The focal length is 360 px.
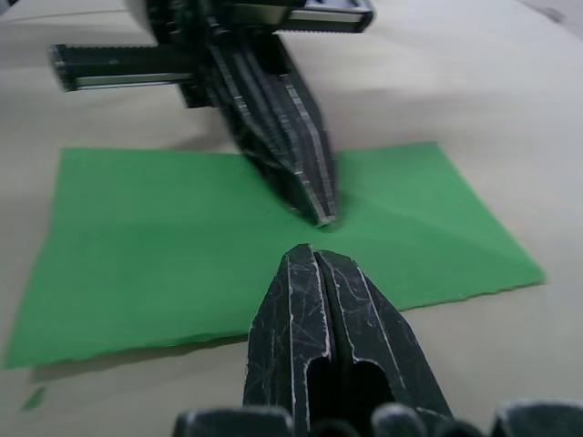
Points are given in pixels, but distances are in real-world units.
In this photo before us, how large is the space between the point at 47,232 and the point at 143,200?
30 mm

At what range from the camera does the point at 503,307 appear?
0.100 m

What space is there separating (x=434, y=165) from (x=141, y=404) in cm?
12.8

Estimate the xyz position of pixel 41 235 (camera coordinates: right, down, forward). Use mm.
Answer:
(-79, 6, 112)

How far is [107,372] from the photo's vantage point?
85 millimetres

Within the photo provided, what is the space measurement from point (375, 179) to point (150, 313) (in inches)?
3.57

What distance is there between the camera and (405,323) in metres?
0.068

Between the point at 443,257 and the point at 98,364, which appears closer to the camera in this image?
the point at 98,364

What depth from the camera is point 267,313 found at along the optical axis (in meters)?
0.072

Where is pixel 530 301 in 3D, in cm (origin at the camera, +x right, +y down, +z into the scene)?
(6.9, 2.5, 10.2)

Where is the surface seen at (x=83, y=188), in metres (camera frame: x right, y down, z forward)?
(-0.075, -0.010, 0.128)

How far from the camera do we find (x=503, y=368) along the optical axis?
0.088 m

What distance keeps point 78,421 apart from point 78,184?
82 mm

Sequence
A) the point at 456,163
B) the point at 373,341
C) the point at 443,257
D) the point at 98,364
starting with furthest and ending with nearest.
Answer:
the point at 456,163, the point at 443,257, the point at 98,364, the point at 373,341

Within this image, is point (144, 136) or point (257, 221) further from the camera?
point (144, 136)

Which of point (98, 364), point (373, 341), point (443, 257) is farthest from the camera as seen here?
point (443, 257)

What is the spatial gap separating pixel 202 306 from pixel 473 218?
95 millimetres

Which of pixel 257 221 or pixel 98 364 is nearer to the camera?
pixel 98 364

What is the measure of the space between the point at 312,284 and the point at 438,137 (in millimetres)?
112

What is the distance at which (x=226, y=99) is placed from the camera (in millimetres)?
127

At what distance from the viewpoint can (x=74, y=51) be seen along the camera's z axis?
121 mm

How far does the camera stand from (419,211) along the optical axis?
126 millimetres

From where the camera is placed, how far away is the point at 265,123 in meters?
0.118
